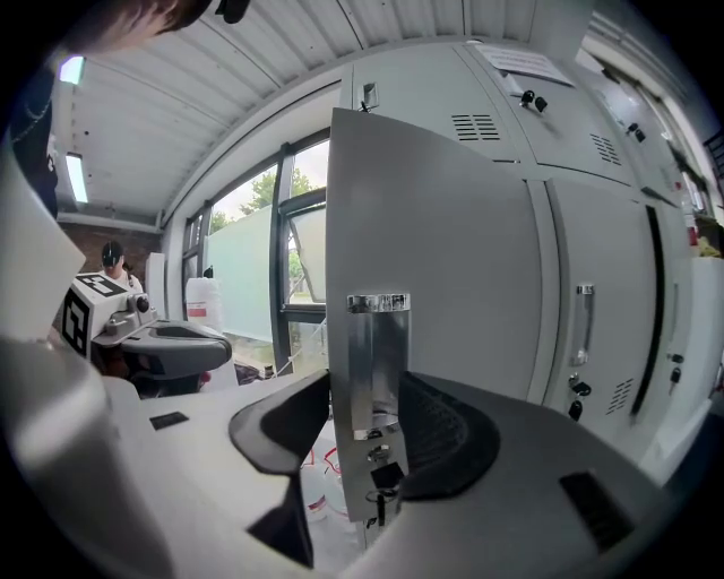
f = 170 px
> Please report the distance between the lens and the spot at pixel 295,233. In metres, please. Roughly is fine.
1.4 m
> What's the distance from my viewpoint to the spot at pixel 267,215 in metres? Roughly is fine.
1.4 m
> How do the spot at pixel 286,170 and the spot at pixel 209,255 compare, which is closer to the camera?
The spot at pixel 286,170
